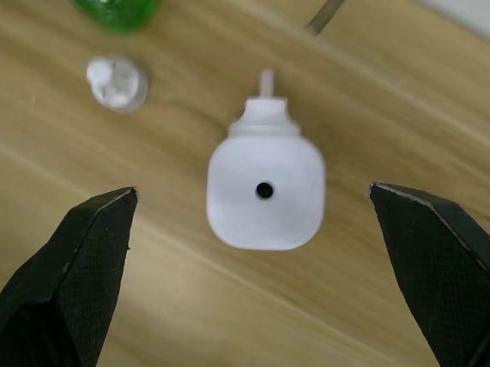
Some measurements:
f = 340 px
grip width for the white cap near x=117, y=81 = 1.2 inches
